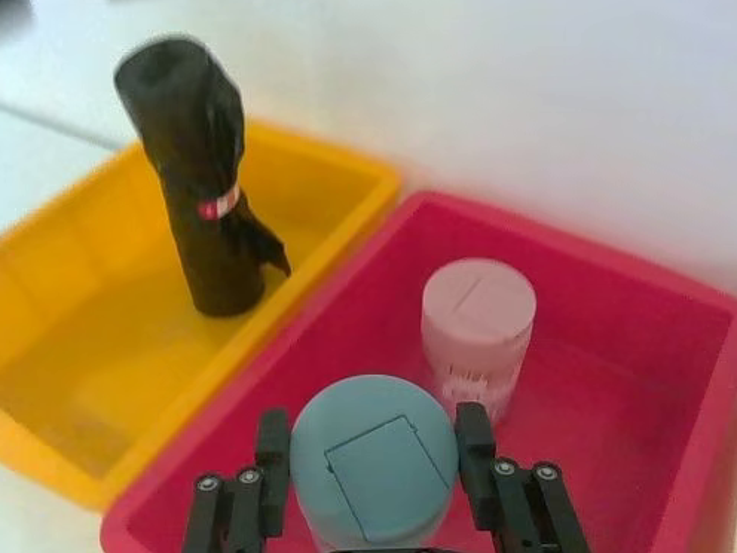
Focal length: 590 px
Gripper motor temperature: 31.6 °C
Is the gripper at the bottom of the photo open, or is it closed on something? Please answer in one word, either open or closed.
Closed
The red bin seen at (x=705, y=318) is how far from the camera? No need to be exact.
Approx. 278 millimetres
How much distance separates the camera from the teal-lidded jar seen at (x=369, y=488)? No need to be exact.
Approx. 155 millimetres
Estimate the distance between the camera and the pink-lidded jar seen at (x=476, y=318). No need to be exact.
Approx. 254 millimetres
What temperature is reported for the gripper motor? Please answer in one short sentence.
The gripper motor temperature is 31.6 °C.
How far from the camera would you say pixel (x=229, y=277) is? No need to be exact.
Approx. 340 millimetres
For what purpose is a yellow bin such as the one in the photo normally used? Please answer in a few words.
Storing or sorting items
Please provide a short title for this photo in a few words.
Yellow and Red Bins with Assorted Items
